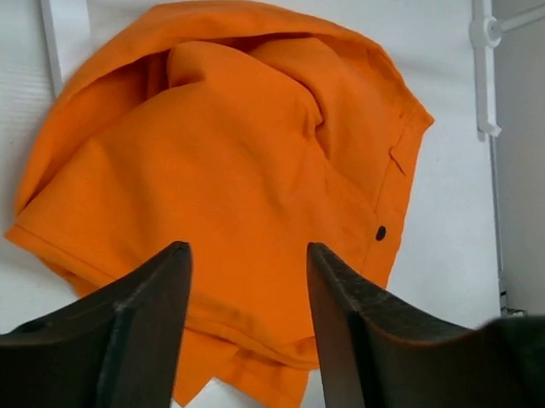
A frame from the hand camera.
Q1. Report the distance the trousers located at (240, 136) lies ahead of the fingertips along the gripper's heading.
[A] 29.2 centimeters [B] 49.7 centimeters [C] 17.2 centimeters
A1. C

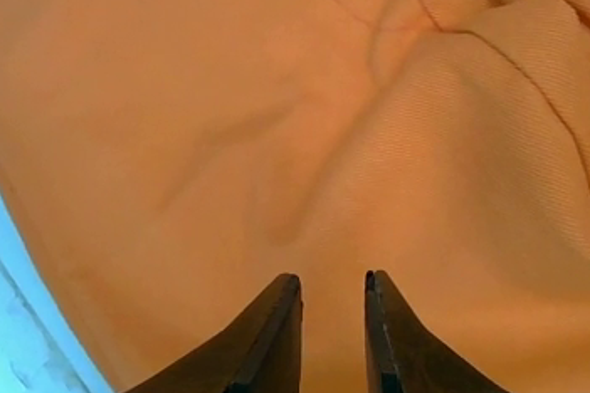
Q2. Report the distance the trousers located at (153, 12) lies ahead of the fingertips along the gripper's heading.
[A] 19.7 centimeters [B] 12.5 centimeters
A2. A

